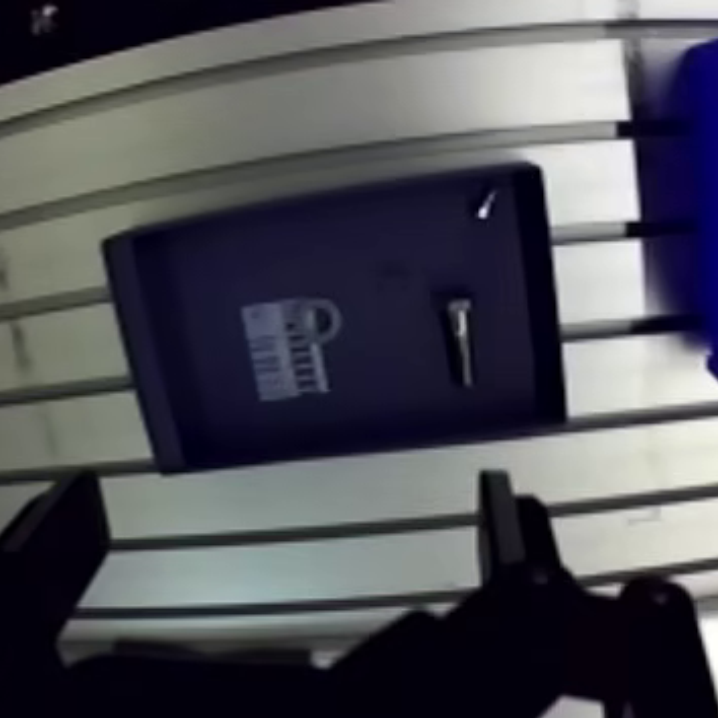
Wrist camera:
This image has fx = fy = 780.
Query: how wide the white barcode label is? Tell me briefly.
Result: Somewhere near 0.041 m.
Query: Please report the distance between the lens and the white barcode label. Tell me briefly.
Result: Somewhere near 0.381 m.
